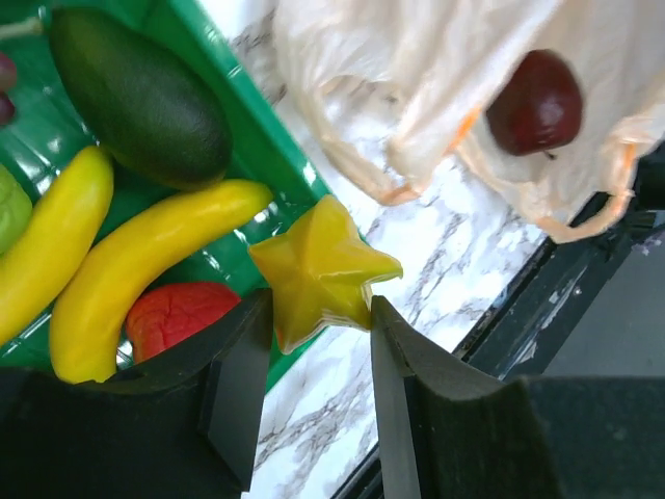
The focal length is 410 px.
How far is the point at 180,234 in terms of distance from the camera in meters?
0.219

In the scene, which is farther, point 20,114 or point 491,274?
point 491,274

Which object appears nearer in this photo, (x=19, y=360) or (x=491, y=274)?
(x=19, y=360)

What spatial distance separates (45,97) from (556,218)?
38.7cm

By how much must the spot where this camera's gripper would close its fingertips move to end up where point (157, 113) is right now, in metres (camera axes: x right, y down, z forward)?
(-0.074, -0.082, 0.033)

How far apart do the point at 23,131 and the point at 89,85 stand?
58 mm

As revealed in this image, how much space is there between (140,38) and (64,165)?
0.262 feet

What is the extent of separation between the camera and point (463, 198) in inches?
15.08

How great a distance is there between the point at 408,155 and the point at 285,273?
107 mm

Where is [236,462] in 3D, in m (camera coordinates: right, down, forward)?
(-0.024, 0.049, 0.096)

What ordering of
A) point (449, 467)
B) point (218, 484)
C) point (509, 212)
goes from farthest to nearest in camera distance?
point (509, 212)
point (218, 484)
point (449, 467)

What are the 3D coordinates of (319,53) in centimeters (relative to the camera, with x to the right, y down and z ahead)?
(-0.9, -11.5, 23.2)

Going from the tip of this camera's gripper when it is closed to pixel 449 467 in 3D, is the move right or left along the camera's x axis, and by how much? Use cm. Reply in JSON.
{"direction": "right", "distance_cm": 2.1}

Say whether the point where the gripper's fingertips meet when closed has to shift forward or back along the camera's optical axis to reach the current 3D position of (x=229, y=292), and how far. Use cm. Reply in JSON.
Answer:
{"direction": "forward", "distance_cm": 8.5}

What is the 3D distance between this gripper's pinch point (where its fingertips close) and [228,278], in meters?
0.140

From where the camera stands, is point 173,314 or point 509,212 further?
point 509,212

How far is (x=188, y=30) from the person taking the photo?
18.1 cm

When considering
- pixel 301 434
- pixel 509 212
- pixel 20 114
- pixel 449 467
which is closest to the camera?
pixel 449 467

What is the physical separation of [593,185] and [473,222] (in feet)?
0.342

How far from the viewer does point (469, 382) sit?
0.236 feet

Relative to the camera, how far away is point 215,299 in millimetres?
221

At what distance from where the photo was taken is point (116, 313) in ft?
0.688

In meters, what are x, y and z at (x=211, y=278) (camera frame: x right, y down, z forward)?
(-0.081, 0.015, 0.266)

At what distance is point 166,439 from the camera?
5.8 centimetres

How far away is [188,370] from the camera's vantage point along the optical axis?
0.077m

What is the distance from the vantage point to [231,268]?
0.273 m

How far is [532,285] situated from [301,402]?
30.6 cm
